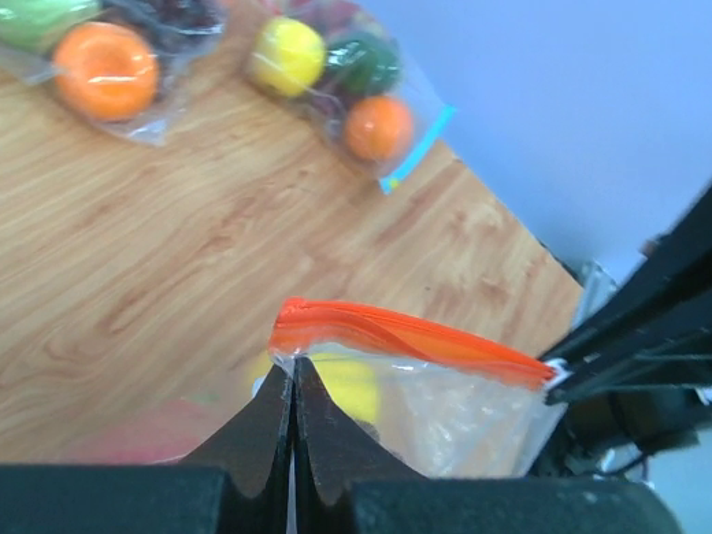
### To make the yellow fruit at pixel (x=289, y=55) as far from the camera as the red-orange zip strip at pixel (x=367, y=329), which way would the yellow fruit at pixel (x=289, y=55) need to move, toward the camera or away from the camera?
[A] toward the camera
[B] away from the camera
A

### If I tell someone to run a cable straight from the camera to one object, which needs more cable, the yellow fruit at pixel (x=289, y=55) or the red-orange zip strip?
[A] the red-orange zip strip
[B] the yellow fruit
B

